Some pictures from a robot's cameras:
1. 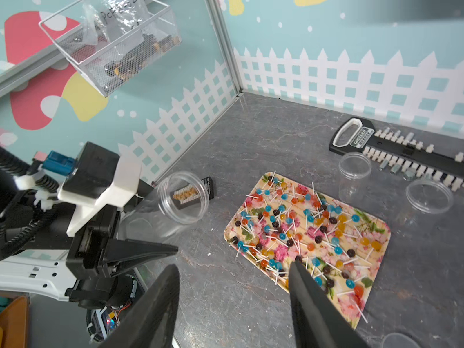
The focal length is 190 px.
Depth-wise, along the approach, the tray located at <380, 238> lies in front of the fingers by twenty-three centimetres.
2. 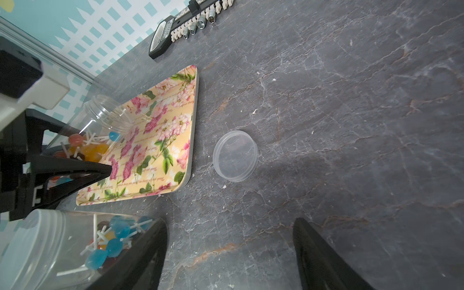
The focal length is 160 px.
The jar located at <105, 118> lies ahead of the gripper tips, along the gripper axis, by fourteen centimetres.
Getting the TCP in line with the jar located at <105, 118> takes sixteen centimetres left and two centimetres up.
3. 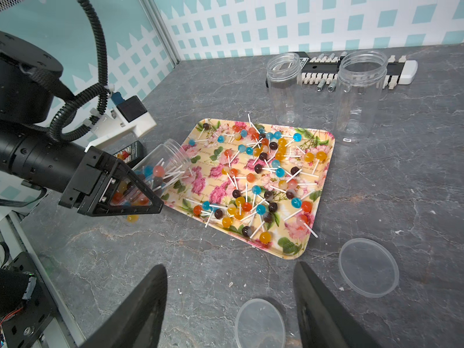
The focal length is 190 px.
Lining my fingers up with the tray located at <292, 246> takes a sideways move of eight centimetres right.
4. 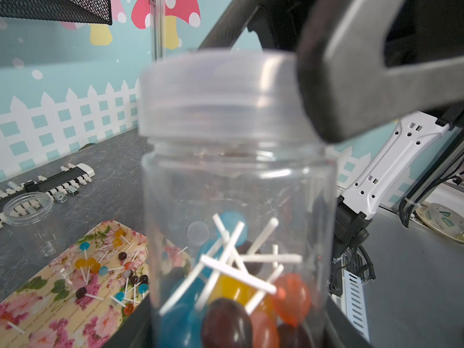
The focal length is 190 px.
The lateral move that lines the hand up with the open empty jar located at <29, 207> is thirty-one centimetres left.
